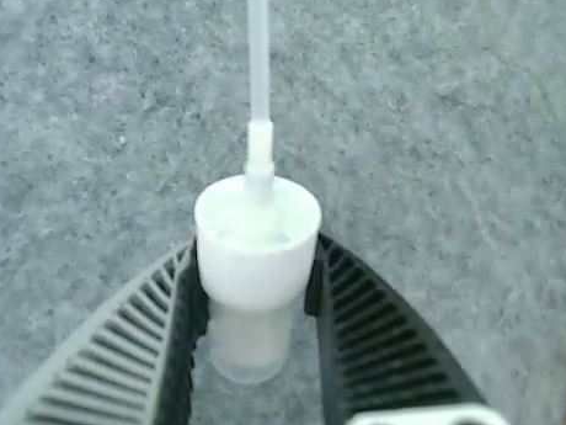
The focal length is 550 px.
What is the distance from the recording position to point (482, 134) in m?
0.233

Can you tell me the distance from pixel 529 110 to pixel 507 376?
0.385 ft

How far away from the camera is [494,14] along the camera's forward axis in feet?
0.835

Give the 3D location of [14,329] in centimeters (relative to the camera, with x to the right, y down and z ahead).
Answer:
(-7.0, 3.0, 14.5)

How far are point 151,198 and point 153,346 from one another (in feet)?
0.256

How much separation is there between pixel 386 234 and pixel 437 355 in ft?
0.354

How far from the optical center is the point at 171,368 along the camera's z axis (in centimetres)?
9.5

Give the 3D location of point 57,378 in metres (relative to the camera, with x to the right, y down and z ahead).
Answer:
(-0.036, 0.026, 0.089)

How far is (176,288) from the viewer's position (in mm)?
111

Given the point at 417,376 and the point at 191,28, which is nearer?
the point at 417,376

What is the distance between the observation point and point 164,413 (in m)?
0.087

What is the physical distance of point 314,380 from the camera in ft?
0.580

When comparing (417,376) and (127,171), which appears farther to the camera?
(127,171)

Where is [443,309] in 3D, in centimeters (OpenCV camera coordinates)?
(5.9, 3.5, 20.4)

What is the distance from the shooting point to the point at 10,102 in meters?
0.158

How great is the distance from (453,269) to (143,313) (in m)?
0.138

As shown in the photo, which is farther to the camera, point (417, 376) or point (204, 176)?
point (204, 176)

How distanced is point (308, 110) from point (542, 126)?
0.119 metres

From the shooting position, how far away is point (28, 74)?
0.162 meters

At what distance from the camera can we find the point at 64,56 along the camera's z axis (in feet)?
0.548

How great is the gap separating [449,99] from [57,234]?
161mm
